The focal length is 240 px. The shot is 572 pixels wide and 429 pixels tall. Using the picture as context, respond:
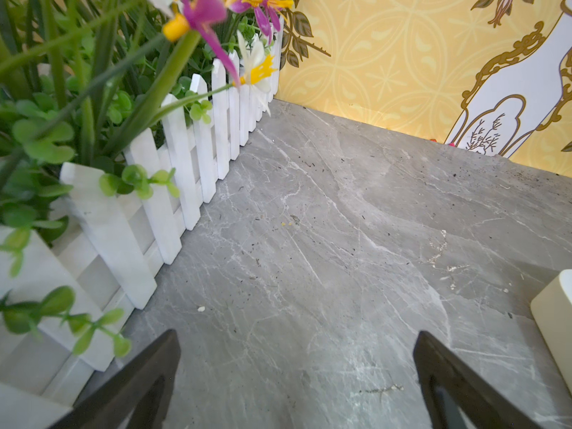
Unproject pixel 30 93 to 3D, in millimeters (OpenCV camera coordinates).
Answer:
(-97, -43, 93)

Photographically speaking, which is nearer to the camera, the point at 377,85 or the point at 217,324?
the point at 217,324

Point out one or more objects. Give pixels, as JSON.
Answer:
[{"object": "white flower fence", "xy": [178, 167]}]

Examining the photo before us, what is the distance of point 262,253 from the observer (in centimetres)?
23.1

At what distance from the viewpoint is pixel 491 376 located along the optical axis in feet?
0.607

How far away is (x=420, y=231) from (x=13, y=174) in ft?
1.043

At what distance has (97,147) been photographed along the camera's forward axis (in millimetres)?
108

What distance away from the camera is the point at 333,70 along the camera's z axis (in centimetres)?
42.2

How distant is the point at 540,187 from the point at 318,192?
38.2 cm

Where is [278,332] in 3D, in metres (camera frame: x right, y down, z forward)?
(-0.005, 0.085, 0.188)

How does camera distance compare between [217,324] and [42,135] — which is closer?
[42,135]

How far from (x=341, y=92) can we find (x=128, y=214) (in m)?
0.419

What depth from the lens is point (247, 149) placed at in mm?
334

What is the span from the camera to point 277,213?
0.266 metres

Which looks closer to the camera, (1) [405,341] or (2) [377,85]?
(1) [405,341]

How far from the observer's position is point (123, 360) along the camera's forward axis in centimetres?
16.4

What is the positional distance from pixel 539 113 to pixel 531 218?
8.15 inches

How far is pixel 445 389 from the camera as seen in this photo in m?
0.075
